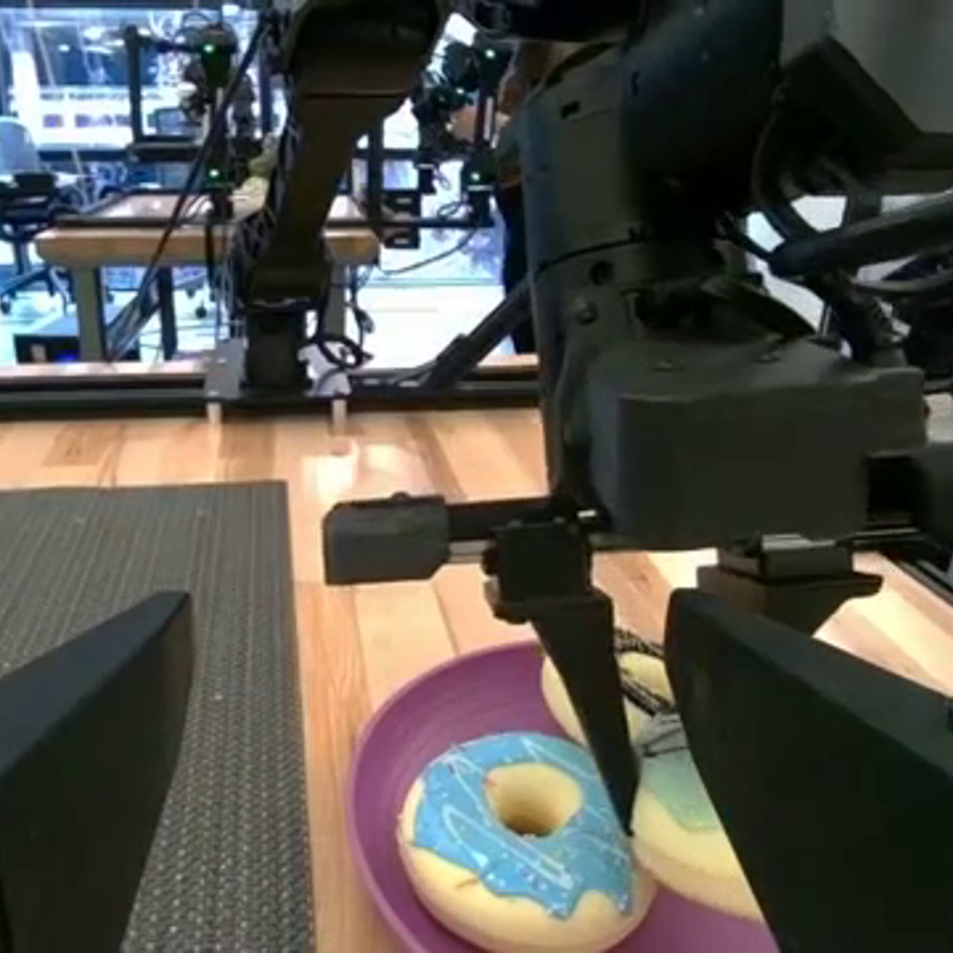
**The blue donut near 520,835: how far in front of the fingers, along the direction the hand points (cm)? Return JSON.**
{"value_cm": 13.2}

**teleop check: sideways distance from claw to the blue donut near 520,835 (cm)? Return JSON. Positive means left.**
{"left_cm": -4.3}

